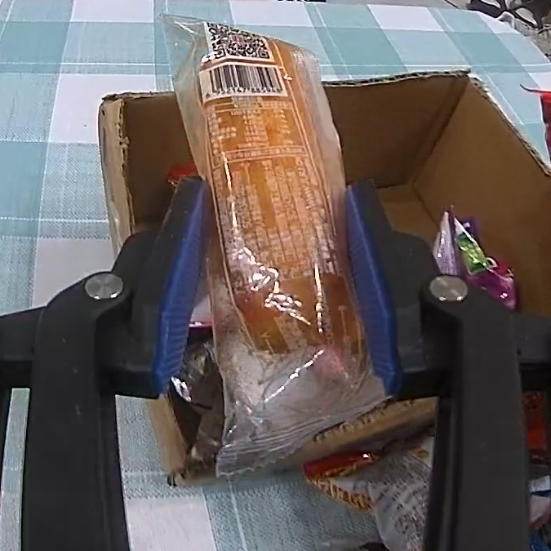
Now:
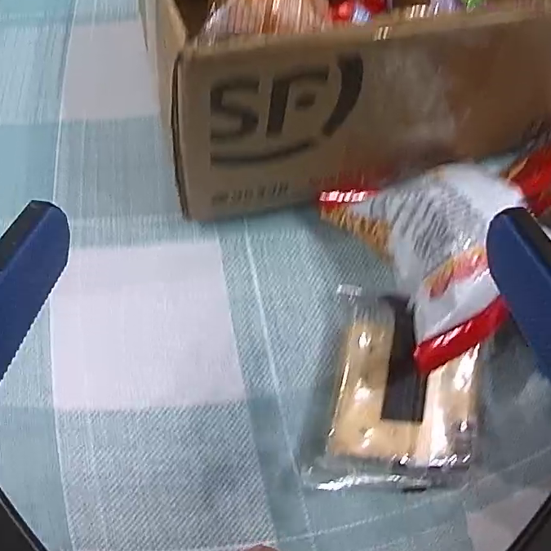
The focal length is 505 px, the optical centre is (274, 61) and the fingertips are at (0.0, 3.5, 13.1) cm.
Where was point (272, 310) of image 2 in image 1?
out of view
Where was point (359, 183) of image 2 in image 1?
[343, 463]
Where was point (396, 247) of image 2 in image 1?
[378, 517]
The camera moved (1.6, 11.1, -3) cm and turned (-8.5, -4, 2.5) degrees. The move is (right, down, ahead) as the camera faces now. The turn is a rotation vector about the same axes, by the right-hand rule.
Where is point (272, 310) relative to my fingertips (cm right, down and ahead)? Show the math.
In image 1: out of view, so can't triangulate
Depth by eye ≈ 24.0 cm
Right of the camera ≈ -0.1 cm
Down from the camera ≈ 13.0 cm
From the fingertips = (right, down, depth) - fingertips = (-0.1, 13.0, 24.0) - (0.0, 3.5, 13.1) = (-0.1, 9.5, 10.9) cm
Between the fingers? no
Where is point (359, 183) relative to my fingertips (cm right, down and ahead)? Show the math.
In image 1: (343, 463)
Lens distortion: too large to triangulate
Depth by eye ≈ 26.5 cm
Right of the camera ≈ 4.6 cm
Down from the camera ≈ 6.6 cm
From the fingertips = (right, down, depth) - fingertips = (4.6, 6.6, 26.5) - (0.0, 3.5, 13.1) = (4.6, 3.1, 13.4) cm
Between the fingers? no
